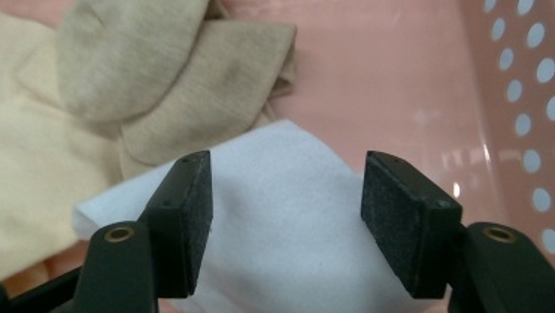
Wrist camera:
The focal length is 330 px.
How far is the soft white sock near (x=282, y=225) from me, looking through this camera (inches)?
Depth: 4.0 inches.
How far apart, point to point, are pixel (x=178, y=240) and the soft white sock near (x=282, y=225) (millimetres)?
The distance is about 41 millimetres.
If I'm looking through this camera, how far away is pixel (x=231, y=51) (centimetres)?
I'd say 13.7 centimetres.
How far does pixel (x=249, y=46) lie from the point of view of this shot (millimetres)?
Maybe 141 millimetres.
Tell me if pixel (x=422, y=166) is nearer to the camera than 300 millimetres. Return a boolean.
true
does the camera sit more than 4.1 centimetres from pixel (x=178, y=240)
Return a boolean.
true
